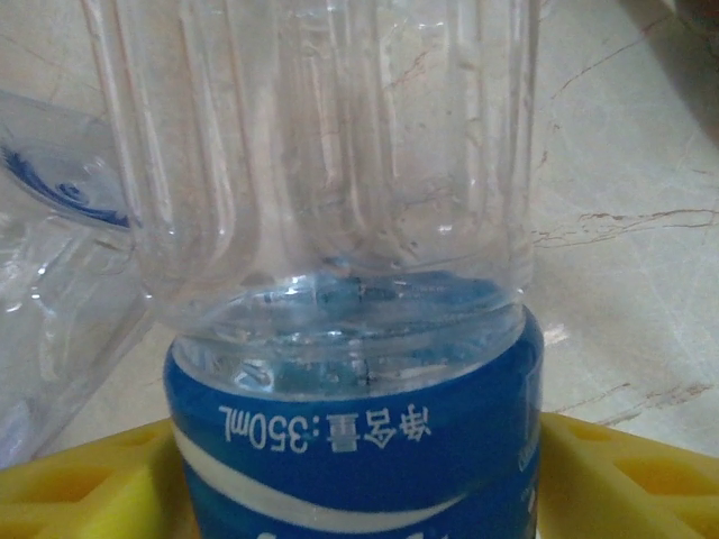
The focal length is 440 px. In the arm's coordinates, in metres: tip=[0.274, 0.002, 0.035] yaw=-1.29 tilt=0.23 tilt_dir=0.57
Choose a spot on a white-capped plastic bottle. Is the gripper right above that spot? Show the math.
White-capped plastic bottle: at (326, 152)
Where the gripper would land: (367, 378)
Gap right in the image ≈ -0.008 m
Gap up in the image ≈ 0.059 m
Image right, in the arm's axes = (cos(yaw), sin(yaw)) = (cos(-1.29), sin(-1.29)) = (0.277, -0.961)
Image up, in the arm's axes = (-sin(yaw), cos(yaw)) = (0.961, 0.277)
Move = gap right · image right + gap up · image up = -0.008 · (0.277, -0.961) + 0.059 · (0.961, 0.277) = (0.054, 0.024) m
Target = tip + move = (0.274, 0.002) + (0.054, 0.024) = (0.328, 0.026) m
Length of the move = √(0.054² + 0.024²) = 0.059 m
Lined up (within 0.02 m)? 0.059 ≥ 0.02, so no
